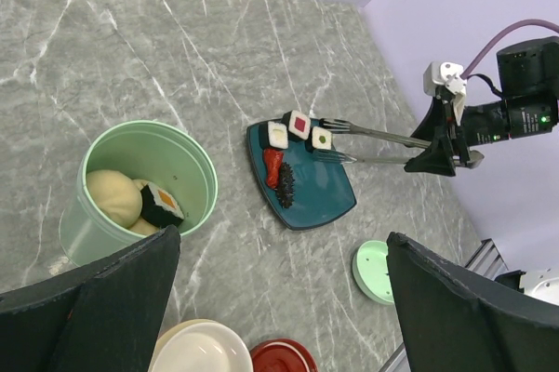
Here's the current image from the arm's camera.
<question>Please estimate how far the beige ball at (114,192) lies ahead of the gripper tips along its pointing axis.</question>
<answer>11.9 cm</answer>
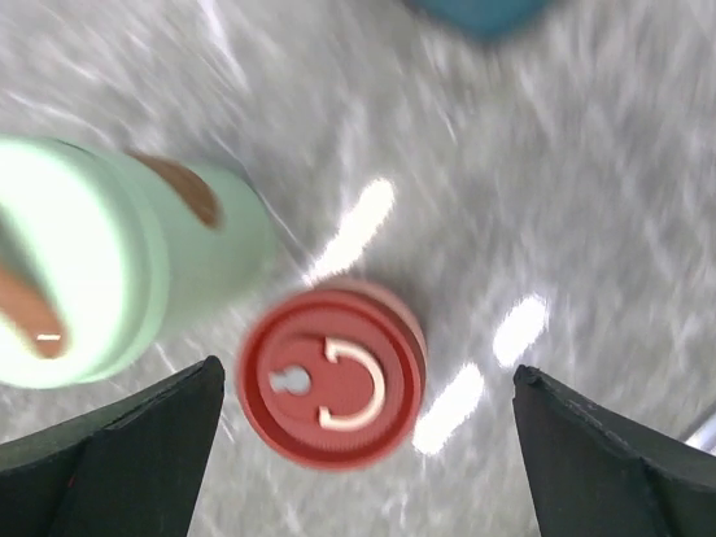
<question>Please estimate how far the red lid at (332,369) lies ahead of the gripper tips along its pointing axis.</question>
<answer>8.7 cm</answer>
